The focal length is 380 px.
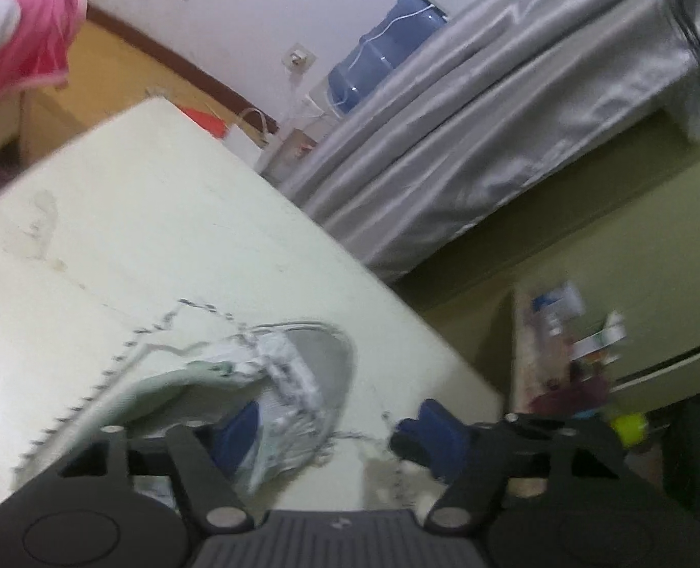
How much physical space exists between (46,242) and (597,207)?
100.8 cm

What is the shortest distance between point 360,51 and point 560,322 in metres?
0.839

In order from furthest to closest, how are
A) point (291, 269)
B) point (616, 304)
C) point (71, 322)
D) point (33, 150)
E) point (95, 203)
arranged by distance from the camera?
point (616, 304) → point (33, 150) → point (291, 269) → point (95, 203) → point (71, 322)

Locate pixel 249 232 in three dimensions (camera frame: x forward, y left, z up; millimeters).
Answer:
(346, 94, 49)

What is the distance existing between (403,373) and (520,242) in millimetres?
693

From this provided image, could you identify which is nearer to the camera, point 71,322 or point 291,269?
point 71,322

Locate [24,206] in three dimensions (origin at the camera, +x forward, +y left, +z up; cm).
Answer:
(20.9, 25.0, 6.7)

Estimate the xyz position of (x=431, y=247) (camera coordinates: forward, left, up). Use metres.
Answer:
(0.757, -0.164, 0.075)

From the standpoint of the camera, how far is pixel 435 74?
0.726m

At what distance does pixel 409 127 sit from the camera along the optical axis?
0.791 m

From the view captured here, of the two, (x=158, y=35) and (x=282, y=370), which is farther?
(x=158, y=35)

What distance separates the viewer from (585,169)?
803 mm

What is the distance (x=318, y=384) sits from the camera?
0.815 feet

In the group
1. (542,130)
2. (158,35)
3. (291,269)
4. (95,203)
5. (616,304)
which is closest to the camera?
(95,203)

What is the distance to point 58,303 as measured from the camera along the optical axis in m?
0.207

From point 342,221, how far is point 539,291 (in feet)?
1.890

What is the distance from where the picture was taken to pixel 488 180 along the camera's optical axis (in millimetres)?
625

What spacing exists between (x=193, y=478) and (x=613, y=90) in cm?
68.7

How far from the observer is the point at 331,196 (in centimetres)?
99.3

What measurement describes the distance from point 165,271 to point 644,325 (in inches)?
49.67

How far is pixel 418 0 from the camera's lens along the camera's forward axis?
0.732 metres

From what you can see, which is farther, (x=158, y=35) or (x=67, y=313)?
(x=158, y=35)

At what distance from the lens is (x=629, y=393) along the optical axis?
1151 mm
